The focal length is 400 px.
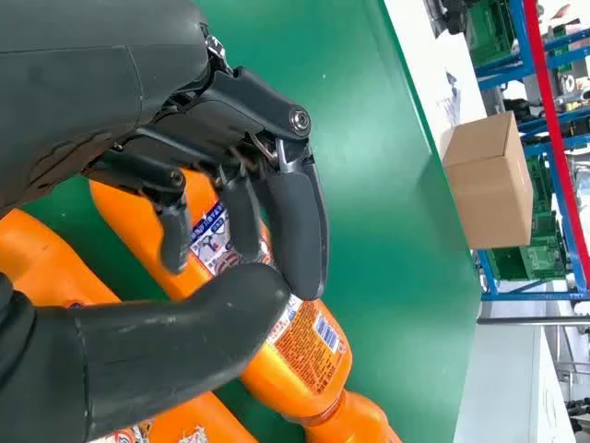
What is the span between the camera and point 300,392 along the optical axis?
0.909 ft

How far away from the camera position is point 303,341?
11.32 inches

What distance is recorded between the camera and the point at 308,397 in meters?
0.282

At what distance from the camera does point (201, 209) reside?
9.55 inches
